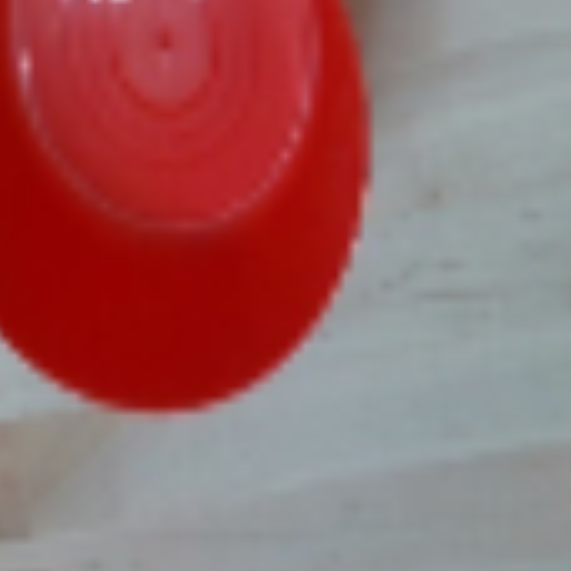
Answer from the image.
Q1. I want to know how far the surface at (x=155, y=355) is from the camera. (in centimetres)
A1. The surface at (x=155, y=355) sits about 35.7 centimetres away.

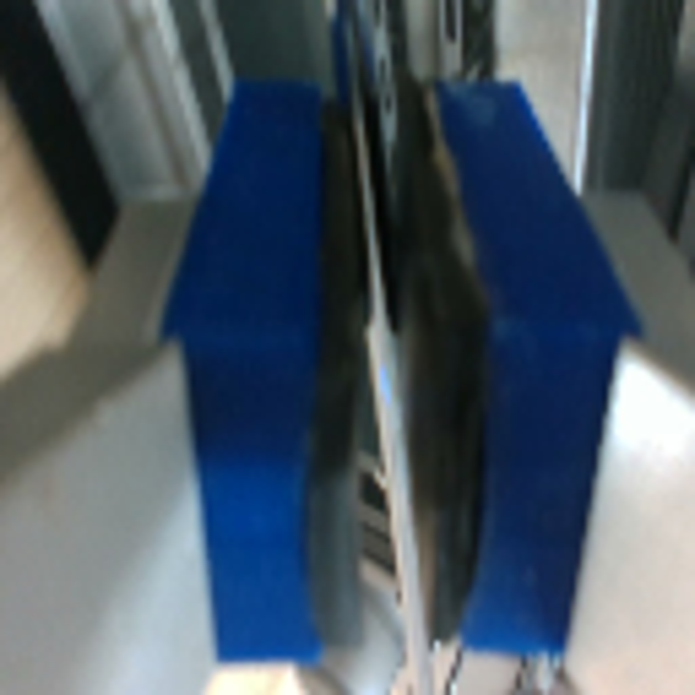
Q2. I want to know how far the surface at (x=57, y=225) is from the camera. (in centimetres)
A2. The surface at (x=57, y=225) sits about 15.4 centimetres away.

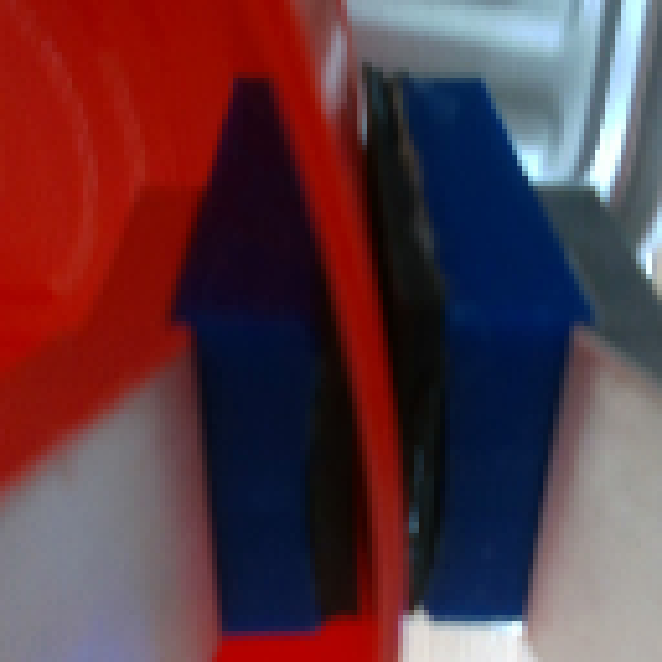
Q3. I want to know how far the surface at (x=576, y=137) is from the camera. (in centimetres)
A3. The surface at (x=576, y=137) sits about 24.7 centimetres away.

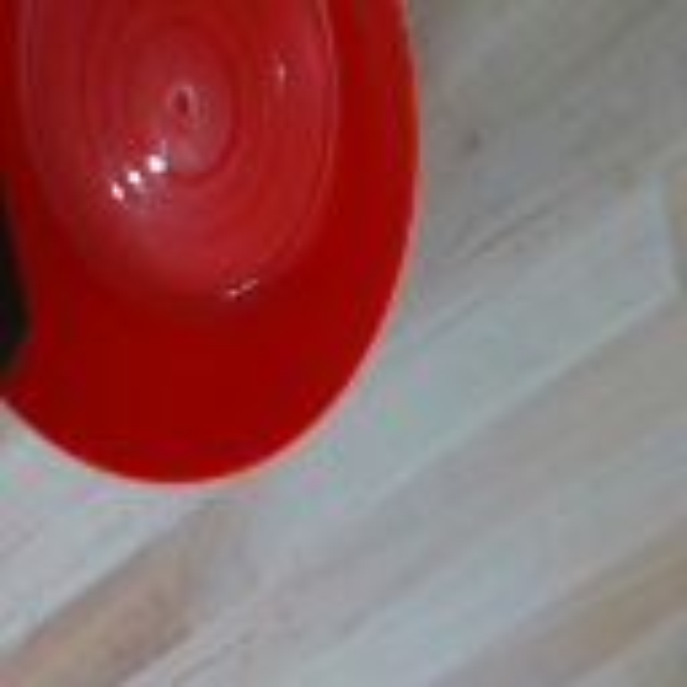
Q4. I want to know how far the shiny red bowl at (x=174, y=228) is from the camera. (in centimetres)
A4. The shiny red bowl at (x=174, y=228) sits about 19.9 centimetres away.

